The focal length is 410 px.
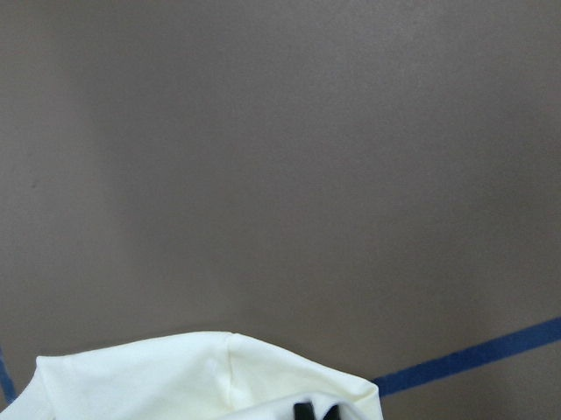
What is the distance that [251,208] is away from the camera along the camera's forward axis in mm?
228

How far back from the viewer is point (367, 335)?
0.686ft

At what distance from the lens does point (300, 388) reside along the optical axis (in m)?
0.214

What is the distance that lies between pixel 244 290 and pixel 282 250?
32 mm

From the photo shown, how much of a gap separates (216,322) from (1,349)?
0.521 ft

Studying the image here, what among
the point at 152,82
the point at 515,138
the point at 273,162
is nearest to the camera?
the point at 515,138

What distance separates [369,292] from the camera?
0.209 metres

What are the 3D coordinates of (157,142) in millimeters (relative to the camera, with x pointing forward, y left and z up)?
(244, 75, 40)

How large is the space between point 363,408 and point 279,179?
0.410 feet

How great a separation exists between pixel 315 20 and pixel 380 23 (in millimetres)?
35

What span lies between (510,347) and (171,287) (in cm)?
18.1

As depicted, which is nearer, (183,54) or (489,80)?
(489,80)

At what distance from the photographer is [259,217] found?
0.742ft

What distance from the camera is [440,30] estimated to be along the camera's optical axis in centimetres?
20.3

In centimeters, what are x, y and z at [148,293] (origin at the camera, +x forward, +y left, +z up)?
(24.3, 8.0, -5.1)

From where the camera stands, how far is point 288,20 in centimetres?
22.4

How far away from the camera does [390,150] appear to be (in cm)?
20.8

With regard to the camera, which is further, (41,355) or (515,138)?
(41,355)

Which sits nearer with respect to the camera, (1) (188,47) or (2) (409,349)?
(2) (409,349)

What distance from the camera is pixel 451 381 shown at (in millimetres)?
198

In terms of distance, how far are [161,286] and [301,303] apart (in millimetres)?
85

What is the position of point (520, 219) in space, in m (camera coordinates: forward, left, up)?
(0.192, -0.113, -0.005)

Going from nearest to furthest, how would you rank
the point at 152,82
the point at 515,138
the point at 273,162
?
the point at 515,138, the point at 273,162, the point at 152,82
